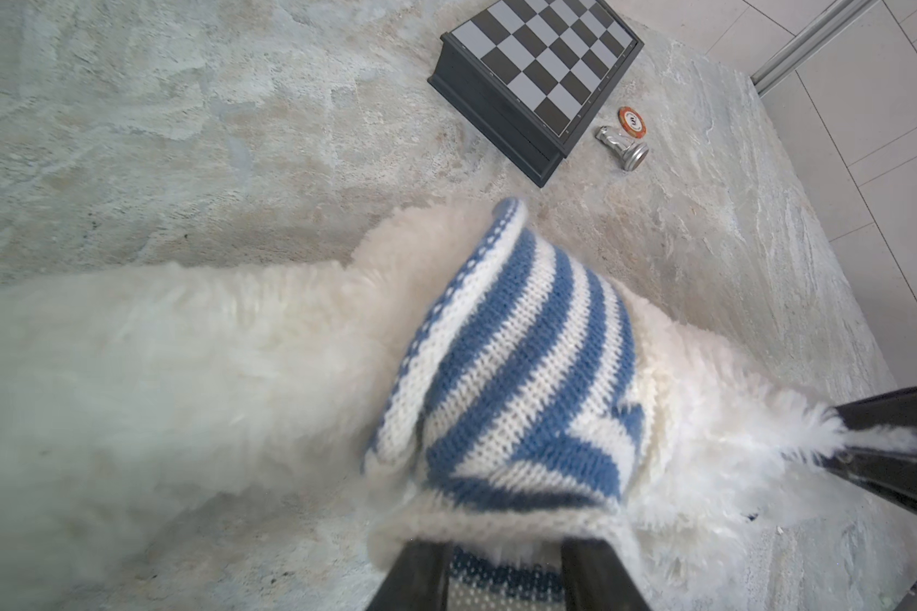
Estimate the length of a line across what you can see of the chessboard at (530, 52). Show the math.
Physical size ≈ 12.4 cm
Opposite edges: (485, 9), (594, 113)
Size in the image = sqrt((594 - 485)^2 + (113 - 9)^2) = 151 px
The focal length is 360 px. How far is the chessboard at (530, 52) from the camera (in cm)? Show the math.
Distance = focal length * physical size / size in the image = 360 * 12.4 / 151 = 29.6 cm
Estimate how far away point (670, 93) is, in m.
0.505
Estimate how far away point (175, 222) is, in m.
0.189
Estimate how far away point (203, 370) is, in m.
0.085
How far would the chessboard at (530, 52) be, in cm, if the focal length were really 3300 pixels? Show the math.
Distance = focal length * physical size / size in the image = 3300 * 12.4 / 151 = 271.0 cm
